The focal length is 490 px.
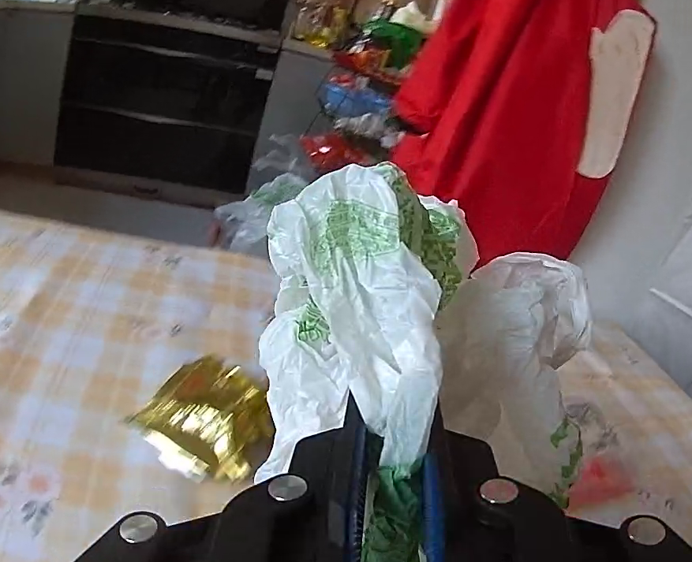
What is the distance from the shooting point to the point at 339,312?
0.368 ft

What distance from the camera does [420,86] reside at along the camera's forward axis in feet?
2.61

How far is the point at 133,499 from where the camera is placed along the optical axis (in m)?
0.31

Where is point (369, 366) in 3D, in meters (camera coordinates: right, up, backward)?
(0.005, -0.018, -0.104)

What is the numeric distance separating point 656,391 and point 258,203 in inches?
45.70

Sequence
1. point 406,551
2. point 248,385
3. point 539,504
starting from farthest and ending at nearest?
1. point 248,385
2. point 406,551
3. point 539,504

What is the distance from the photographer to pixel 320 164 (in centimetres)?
154.2

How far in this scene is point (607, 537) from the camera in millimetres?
66

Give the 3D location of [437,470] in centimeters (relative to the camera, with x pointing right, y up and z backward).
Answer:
(1.7, -3.6, -8.6)

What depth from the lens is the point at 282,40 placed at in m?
1.79

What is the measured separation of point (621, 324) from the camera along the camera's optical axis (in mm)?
931

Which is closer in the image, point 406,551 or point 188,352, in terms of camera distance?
point 406,551

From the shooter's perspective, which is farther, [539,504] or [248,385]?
[248,385]

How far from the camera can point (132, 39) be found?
1655 mm

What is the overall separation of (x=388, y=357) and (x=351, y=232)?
0.114ft

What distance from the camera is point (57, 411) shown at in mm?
356

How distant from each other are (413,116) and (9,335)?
0.69 metres

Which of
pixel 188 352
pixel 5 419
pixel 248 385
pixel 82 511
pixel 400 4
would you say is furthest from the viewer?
pixel 400 4

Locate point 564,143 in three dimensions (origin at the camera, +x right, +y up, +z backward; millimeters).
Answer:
(332, 212, -669)

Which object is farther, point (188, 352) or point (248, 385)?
point (188, 352)

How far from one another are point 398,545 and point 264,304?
1.736 ft

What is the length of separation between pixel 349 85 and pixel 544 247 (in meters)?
0.93

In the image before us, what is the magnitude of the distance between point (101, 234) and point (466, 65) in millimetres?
596
